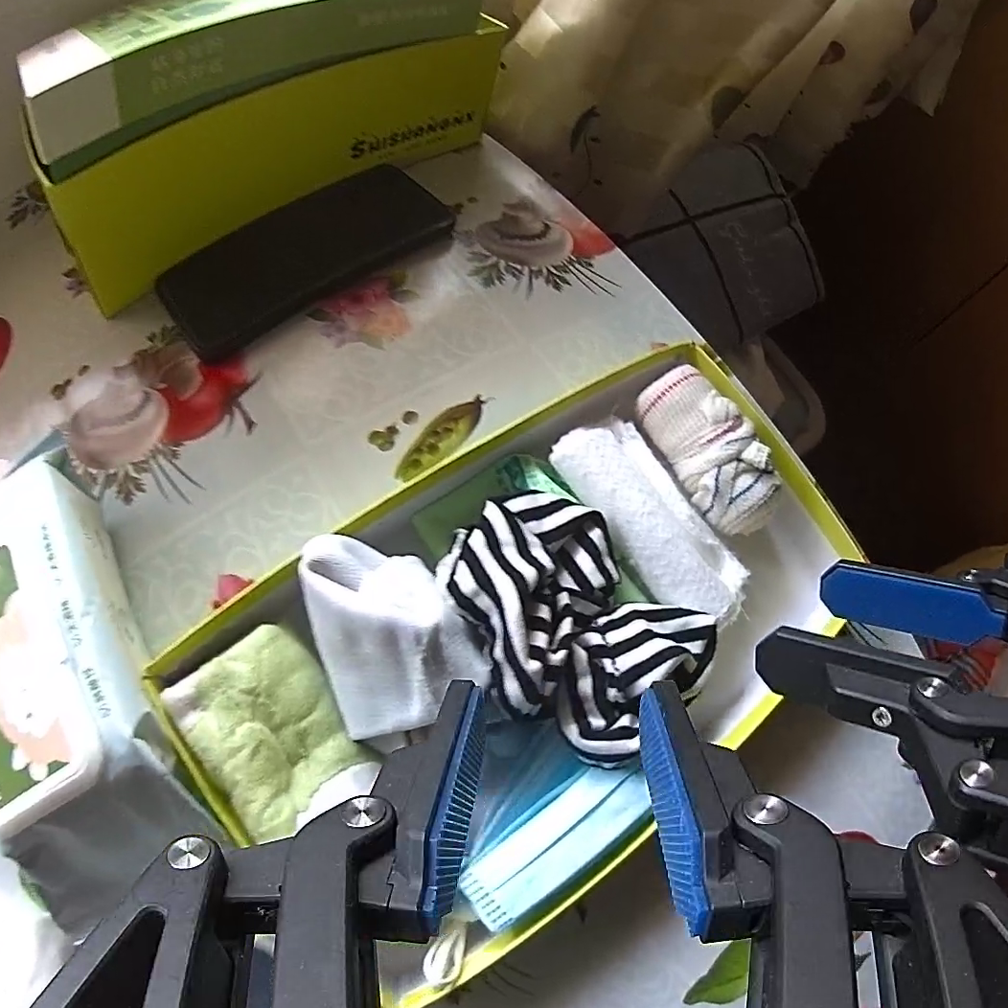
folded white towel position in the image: x=648, y=511
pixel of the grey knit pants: not in this picture
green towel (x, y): x=255, y=721
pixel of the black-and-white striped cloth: x=561, y=607
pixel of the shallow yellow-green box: x=791, y=549
